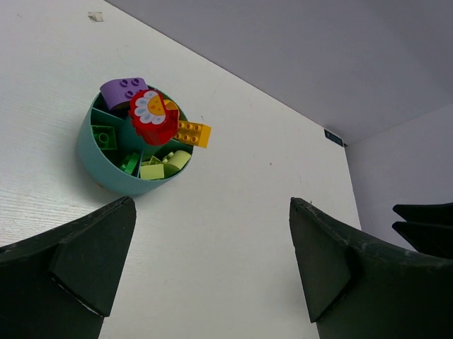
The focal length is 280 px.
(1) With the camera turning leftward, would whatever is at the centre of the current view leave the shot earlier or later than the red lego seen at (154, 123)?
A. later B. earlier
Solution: B. earlier
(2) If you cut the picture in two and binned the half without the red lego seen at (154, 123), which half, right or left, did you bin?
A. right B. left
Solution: A. right
